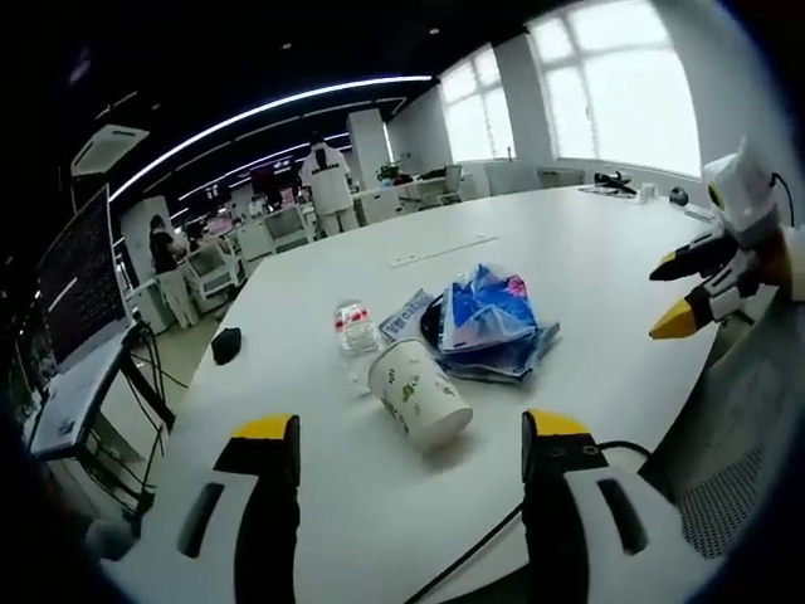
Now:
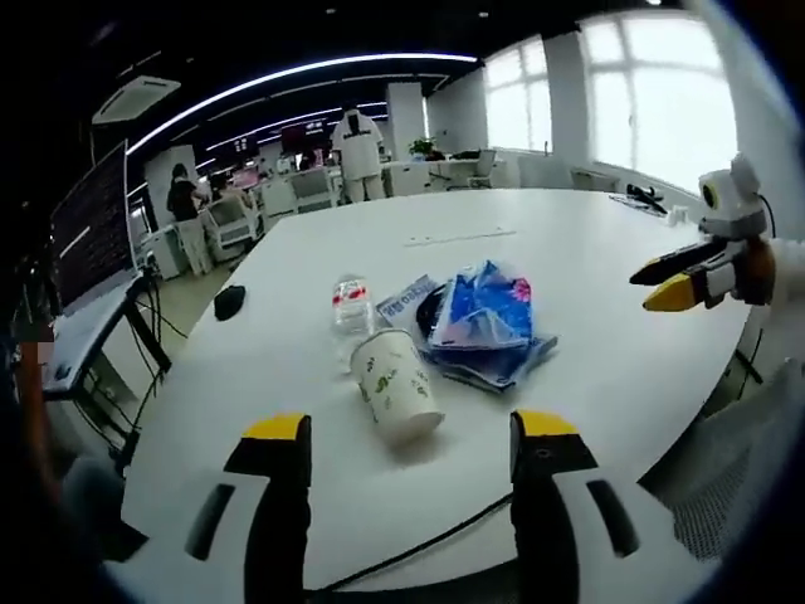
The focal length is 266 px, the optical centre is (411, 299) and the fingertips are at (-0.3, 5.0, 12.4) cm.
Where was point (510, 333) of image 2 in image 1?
[516, 324]
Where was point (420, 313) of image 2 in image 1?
[423, 327]
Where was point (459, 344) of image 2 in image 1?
[470, 344]
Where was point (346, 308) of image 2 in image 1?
[351, 331]
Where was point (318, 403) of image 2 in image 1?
[340, 427]
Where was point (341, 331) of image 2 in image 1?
[349, 354]
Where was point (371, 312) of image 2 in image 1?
[377, 331]
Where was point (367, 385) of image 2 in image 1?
[392, 397]
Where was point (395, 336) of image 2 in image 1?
[410, 345]
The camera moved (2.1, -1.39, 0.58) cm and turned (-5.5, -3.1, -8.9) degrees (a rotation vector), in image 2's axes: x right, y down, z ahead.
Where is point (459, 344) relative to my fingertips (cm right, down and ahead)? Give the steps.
In image 1: (470, 344)
Lens distortion: small
Corrected for the turn = (470, 344) rotated by (5.5, 3.1, 8.9) degrees = (479, 328)
Disparity in x = 479 - 459 = 20 px
Pixels from centre = 479 - 411 = 68 px
Depth = (focal length * move right - pixels from centre * move ahead) / disparity = (266 * 2.1 - 68 * 0.58) / 20 = (558.6 - 39.44) / 20 = 519.16 / 20 = 26.0 cm
Right of the camera: about 4.9 cm
Down from the camera: about 4.4 cm
Offset = (right, down, depth) - fingertips = (4.9, 4.4, 26.0) - (-0.3, 5.0, 12.4) = (5.2, -0.6, 13.6) cm
Would closing now pinch that exact spot? no
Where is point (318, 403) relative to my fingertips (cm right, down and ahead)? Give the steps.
In image 1: (340, 427)
Lens distortion: large, but it mostly cancels out here
Corrected for the turn = (340, 427) rotated by (5.5, 3.1, 8.9) degrees = (342, 385)
Disparity in x = 342 - 318 = 24 px
Pixels from centre = 342 - 411 = -69 px
Depth = (focal length * move right - pixels from centre * move ahead) / disparity = (266 * 2.1 - (-69) * 0.58) / 24 = (558.6 - (-40.02)) / 24 = 598.62 / 24 = 24.9 cm
Right of the camera: about -9.6 cm
Down from the camera: about 10.7 cm
Offset = (right, down, depth) - fingertips = (-9.6, 10.7, 24.9) - (-0.3, 5.0, 12.4) = (-9.3, 5.7, 12.5) cm
Would closing now pinch that exact spot? no
